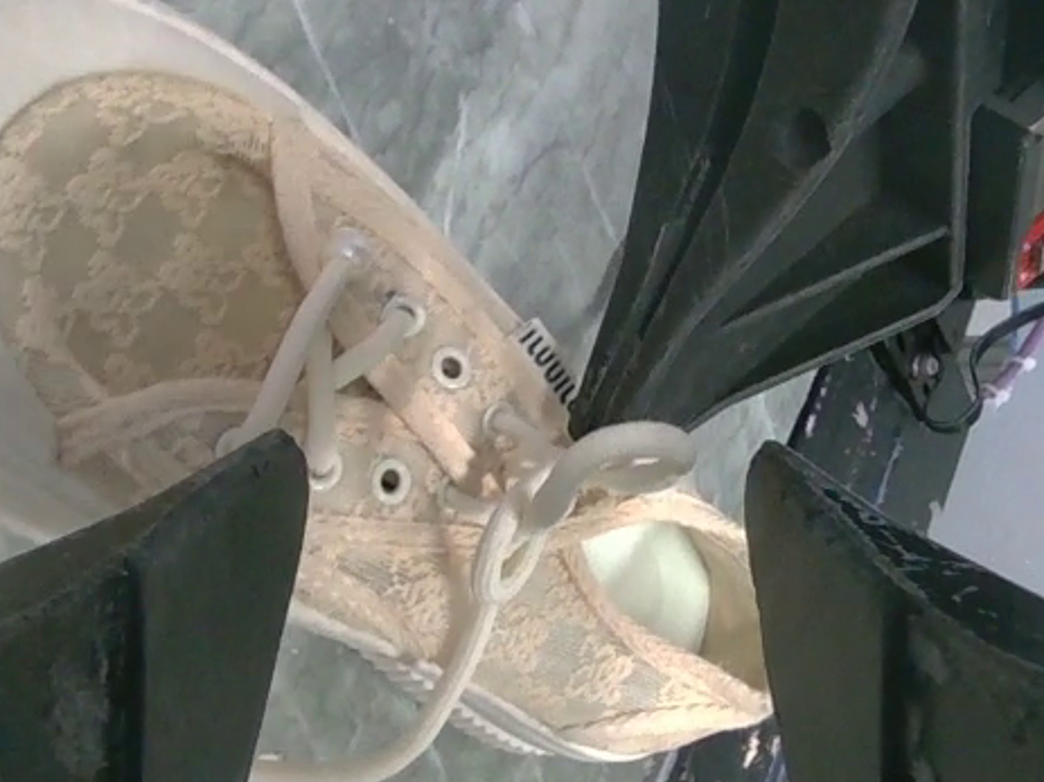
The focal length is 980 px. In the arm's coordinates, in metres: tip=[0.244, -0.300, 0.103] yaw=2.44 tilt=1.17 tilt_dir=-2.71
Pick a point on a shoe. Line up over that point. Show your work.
Shoe: at (37, 244)
Going straight down, the gripper lands at: (356, 448)
Gap right in the image: about -0.056 m
Gap up in the image: about 0.031 m
Image right, in the arm's axes = (cos(yaw), sin(yaw)) = (cos(2.44), sin(2.44)) = (-0.764, 0.645)
Image up, in the arm's axes = (-sin(yaw), cos(yaw)) = (-0.645, -0.764)
Move = gap right * image right + gap up * image up = -0.056 * (-0.764, 0.645) + 0.031 * (-0.645, -0.764) = (0.023, -0.060) m
Target = tip + move = (0.244, -0.300) + (0.023, -0.060) = (0.267, -0.360) m
Length of the move = sqrt(0.023^2 + (-0.060)^2) = 0.064 m
Lined up before moving (within 0.02 m)? 0.064 >= 0.02, so no
